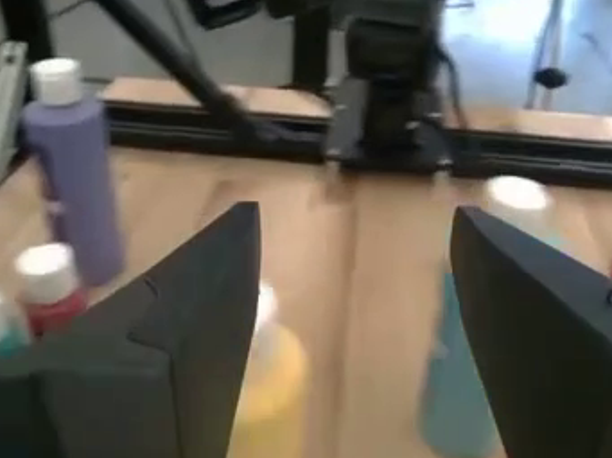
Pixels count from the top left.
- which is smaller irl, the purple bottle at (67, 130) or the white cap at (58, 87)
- the white cap
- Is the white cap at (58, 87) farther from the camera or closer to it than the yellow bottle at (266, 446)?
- farther
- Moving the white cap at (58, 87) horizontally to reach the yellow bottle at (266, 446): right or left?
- right
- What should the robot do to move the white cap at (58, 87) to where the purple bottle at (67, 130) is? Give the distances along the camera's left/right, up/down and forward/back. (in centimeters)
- right by 0.5 centimeters / down by 2.7 centimeters / forward by 0.2 centimeters
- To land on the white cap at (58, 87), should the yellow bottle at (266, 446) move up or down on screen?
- up
